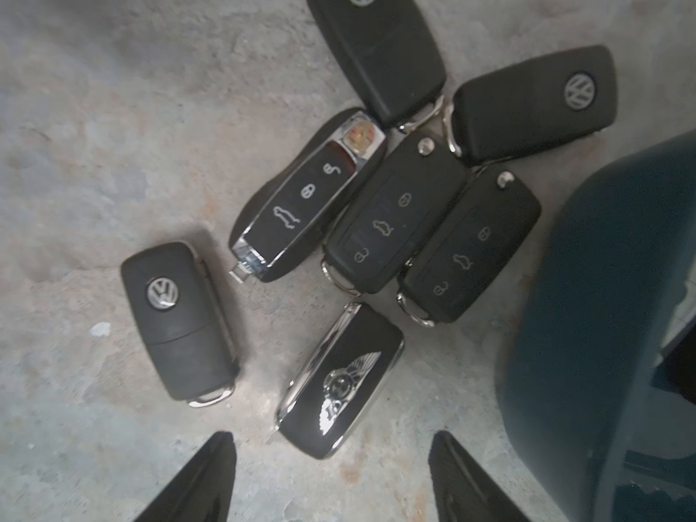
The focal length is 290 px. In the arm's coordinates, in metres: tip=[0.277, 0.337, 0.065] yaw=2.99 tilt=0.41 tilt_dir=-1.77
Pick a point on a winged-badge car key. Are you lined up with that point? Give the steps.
Winged-badge car key: pixel (341, 384)
Going straight down, the gripper lands at: (331, 391)
Gap right in the image ≈ 0.005 m
Gap up in the image ≈ 0.003 m
Image right, in the arm's axes = (cos(yaw), sin(yaw)) = (cos(2.99), sin(2.99)) = (-0.989, 0.151)
Image up, in the arm's axes = (-sin(yaw), cos(yaw)) = (-0.151, -0.989)
Move = gap right × image right + gap up × image up = 0.005 × (-0.989, 0.151) + 0.003 × (-0.151, -0.989) = (-0.005, -0.002) m
New position = tip + move = (0.277, 0.337) + (-0.005, -0.002) = (0.272, 0.335) m
Length of the move = √((-0.005)² + (-0.002)²) = 0.005 m
Lined up (within 0.02 m)? 0.005 < 0.02, so yes
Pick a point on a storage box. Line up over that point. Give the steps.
Storage box: pixel (603, 317)
Going straight down, the gripper lands at: (331, 391)
Gap right in the image ≈ 0.082 m
Gap up in the image ≈ 0.039 m
Image right, in the arm's axes = (cos(yaw), sin(yaw)) = (cos(2.99), sin(2.99)) = (-0.989, 0.151)
Image up, in the arm's axes = (-sin(yaw), cos(yaw)) = (-0.151, -0.989)
Move = gap right × image right + gap up × image up = 0.082 × (-0.989, 0.151) + 0.039 × (-0.151, -0.989) = (-0.087, -0.026) m
New position = tip + move = (0.277, 0.337) + (-0.087, -0.026) = (0.190, 0.311) m
Length of the move = √((-0.087)² + (-0.026)²) = 0.091 m
Lined up to begin with (within 0.02 m)? 0.091 ≥ 0.02, so no
